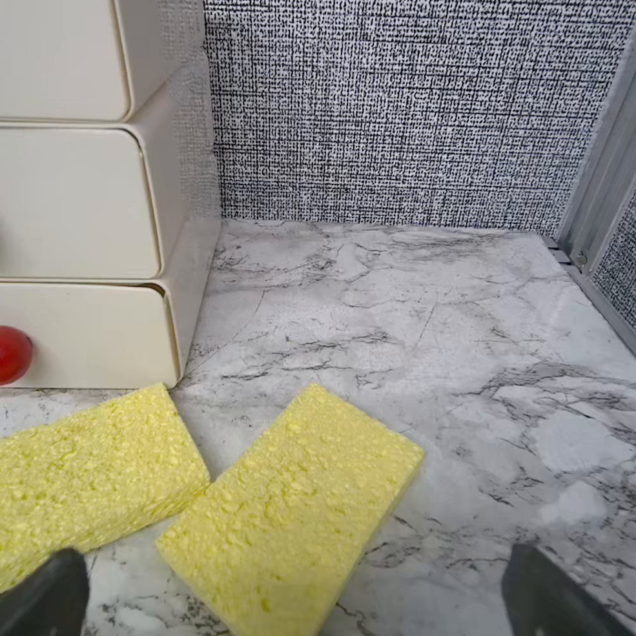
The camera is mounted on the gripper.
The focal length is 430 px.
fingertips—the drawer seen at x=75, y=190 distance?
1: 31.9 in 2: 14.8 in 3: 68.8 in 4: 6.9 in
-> 4: 6.9 in
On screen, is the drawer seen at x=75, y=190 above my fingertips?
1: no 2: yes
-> 2: yes
